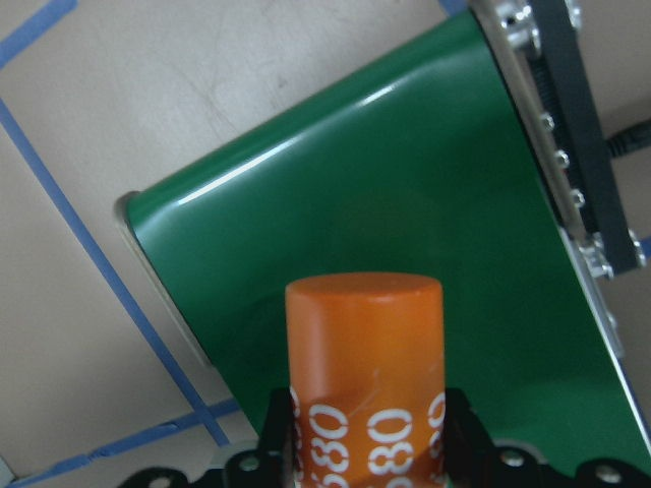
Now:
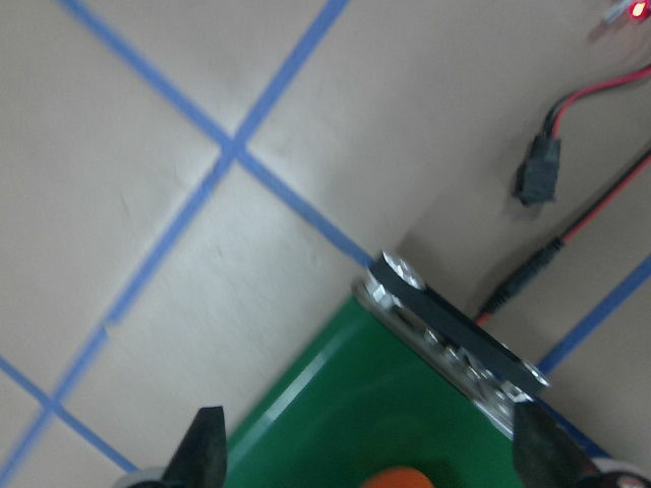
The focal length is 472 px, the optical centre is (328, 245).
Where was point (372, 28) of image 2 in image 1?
out of view
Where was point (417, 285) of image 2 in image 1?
[577, 22]
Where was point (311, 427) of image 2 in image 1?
[324, 195]
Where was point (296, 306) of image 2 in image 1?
[346, 62]
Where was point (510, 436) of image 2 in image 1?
[589, 303]
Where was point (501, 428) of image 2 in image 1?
[584, 288]
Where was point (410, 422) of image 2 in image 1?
[464, 236]
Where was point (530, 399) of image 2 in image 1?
[613, 279]
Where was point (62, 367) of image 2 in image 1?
[9, 41]
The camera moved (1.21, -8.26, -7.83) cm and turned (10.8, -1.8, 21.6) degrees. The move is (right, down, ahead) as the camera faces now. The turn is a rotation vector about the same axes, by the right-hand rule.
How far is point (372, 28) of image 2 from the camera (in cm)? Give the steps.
In image 1: out of view, so can't triangulate
Depth ≈ 27.4 cm
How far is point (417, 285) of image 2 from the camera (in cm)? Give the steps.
In image 1: (577, 22)
Lens distortion: small
With the camera's turn undone = (577, 22) rotated by (-10.8, 1.8, -21.6) degrees = (497, 48)
Parallax in y = 48 - 285 = -237 px
Pixels from centre = 48 - 245 = -197 px
Depth = (focal length × move down - pixels from centre × move ahead) / parallax = (472 × (-8.26) - (-197) × (-7.83)) / (-237) = (-3898.72 - 1542.51) / (-237) = -5441.23 / (-237) = 23.0 cm
